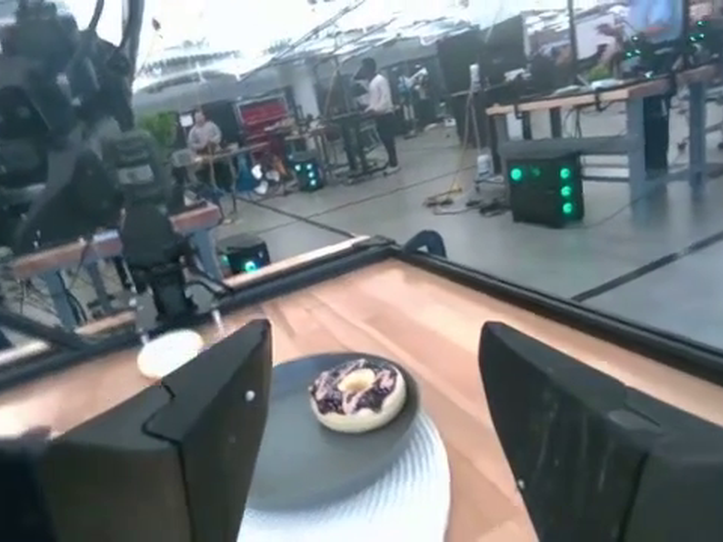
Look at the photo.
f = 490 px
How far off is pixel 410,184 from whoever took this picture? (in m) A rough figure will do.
4.57 meters
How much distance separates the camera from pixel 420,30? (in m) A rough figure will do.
4.66 meters
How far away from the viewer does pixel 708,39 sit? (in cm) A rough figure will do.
361 centimeters
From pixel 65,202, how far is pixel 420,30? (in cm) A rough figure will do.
495 centimeters
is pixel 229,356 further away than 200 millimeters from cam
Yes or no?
no
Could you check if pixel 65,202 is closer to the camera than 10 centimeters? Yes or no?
no
